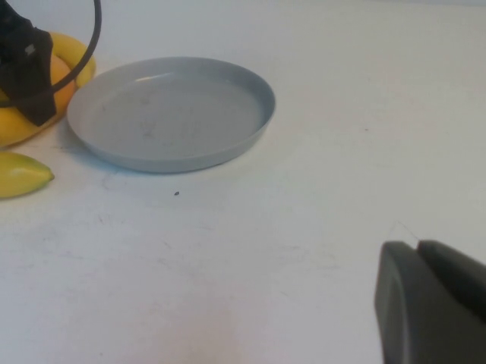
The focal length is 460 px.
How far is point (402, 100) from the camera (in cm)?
49.5
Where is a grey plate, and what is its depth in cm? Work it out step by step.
Position in the image: (235, 141)
Endpoints: (67, 120), (274, 110)
Size in the image = √((274 - 67)² + (120 - 110)²) = 207 px
Actual size ≈ 19.3 cm
Depth = focal length · actual size / size in the image = 460 · 19.3 / 207 = 42.9 cm
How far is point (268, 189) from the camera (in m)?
0.38
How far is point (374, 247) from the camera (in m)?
0.33
